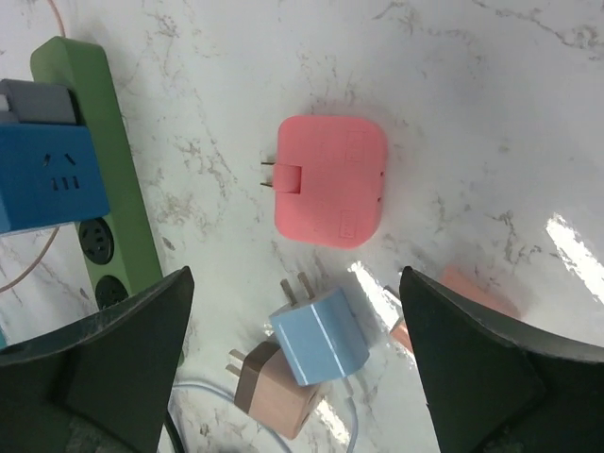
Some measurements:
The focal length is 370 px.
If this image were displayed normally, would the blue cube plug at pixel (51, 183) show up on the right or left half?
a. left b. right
a
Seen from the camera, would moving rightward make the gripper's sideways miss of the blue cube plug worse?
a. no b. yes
b
